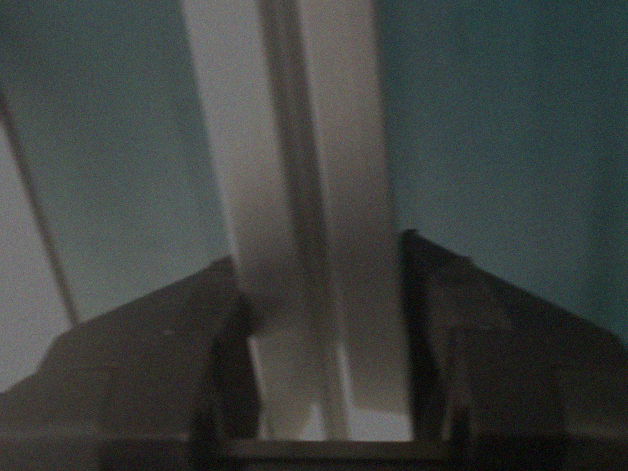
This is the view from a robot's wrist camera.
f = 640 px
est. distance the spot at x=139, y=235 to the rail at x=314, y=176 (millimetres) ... 428
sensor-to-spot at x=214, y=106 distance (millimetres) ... 106
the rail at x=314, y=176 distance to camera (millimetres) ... 111
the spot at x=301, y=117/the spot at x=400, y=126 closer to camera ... spot at x=301, y=117
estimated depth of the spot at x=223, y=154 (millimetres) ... 108
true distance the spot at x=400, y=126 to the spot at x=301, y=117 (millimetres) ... 360
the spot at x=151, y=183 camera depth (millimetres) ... 496
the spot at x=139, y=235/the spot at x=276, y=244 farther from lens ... spot at x=139, y=235
